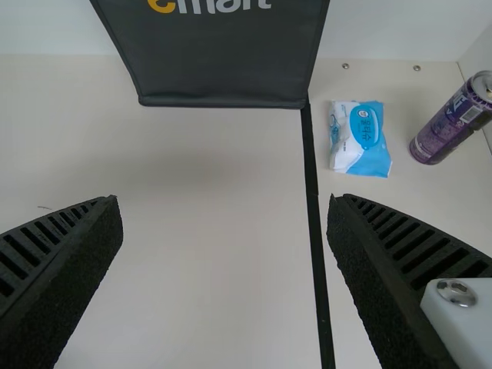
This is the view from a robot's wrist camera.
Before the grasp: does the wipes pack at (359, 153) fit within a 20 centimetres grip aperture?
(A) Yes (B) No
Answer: A
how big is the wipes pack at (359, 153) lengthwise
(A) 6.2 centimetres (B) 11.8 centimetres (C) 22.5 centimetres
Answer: B
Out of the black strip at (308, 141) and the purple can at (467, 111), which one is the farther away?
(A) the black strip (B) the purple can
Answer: A
